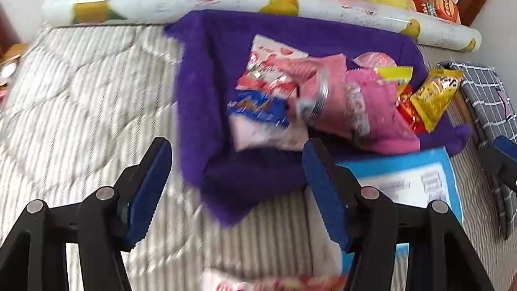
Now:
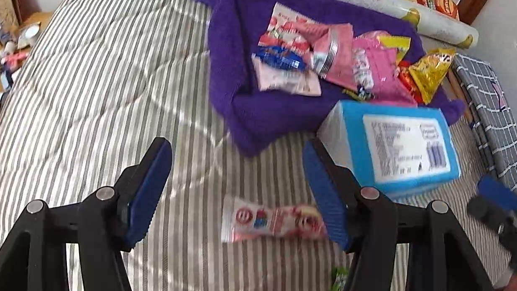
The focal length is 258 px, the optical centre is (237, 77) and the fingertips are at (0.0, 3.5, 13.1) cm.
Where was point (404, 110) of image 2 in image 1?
[404, 159]
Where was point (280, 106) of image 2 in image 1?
[262, 167]
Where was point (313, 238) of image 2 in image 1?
out of view
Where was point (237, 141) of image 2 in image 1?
[214, 211]
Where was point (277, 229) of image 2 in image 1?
out of view
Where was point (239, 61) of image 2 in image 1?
[212, 115]
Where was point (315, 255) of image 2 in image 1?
out of view
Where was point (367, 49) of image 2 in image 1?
[363, 85]
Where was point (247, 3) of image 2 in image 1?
[222, 36]
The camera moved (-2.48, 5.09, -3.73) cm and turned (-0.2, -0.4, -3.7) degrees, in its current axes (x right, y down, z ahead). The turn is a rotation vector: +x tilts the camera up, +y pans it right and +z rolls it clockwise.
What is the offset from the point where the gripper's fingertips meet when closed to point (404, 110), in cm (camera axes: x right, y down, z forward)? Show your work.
Match in image 1: (404, 159)
Lens distortion: too large to triangulate
Depth by eye ≈ 22.3 cm
Right of the camera ≈ 17.2 cm
Down from the camera ≈ 3.4 cm
Offset = (right, down, depth) − fingertips = (17.2, 3.4, 22.3) − (0.0, 3.5, 13.1) = (17.2, -0.1, 9.2) cm
Between the fingers? no
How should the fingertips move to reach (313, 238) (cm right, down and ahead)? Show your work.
Match in image 1: out of view, so can't triangulate
Depth by eye ≈ 17.5 cm
Right of the camera ≈ 6.3 cm
Down from the camera ≈ 13.2 cm
Offset = (right, down, depth) − fingertips = (6.3, 13.2, 17.5) − (0.0, 3.5, 13.1) = (6.3, 9.7, 4.4) cm
Between the fingers? no
